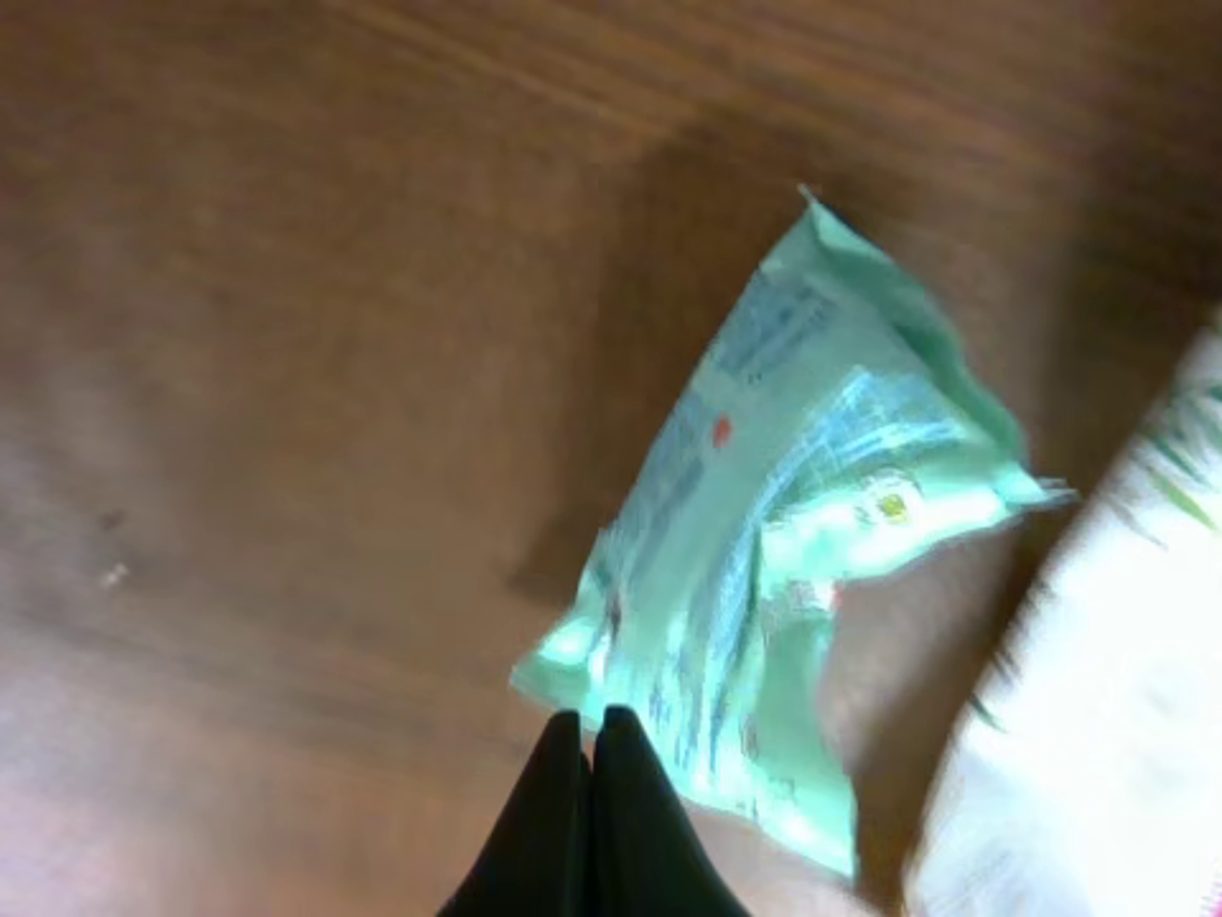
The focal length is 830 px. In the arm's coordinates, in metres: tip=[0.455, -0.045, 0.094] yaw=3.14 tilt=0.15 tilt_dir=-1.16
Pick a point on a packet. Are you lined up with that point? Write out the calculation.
Packet: at (1139, 724)
Going straight down, the gripper lands at: (624, 472)
Offset right in the image: about 0.103 m
Offset up in the image: about -0.037 m
Image right, in the arm's axes = (cos(yaw), sin(yaw)) = (cos(3.14), sin(3.14)) = (-1.000, 0.002)
Image up, in the arm's axes = (-sin(yaw), cos(yaw)) = (-0.002, -1.000)
Move = offset right * image right + offset up * image up = 0.103 * (-1.000, 0.002) + (-0.037) * (-0.002, -1.000) = (-0.103, 0.037) m
New position = tip + move = (0.455, -0.045) + (-0.103, 0.037) = (0.352, -0.008) m
Distance to move = sqrt((-0.103)^2 + 0.037^2) = 0.109 m
Lined up (within 0.02 m)? 0.109 >= 0.02, so no
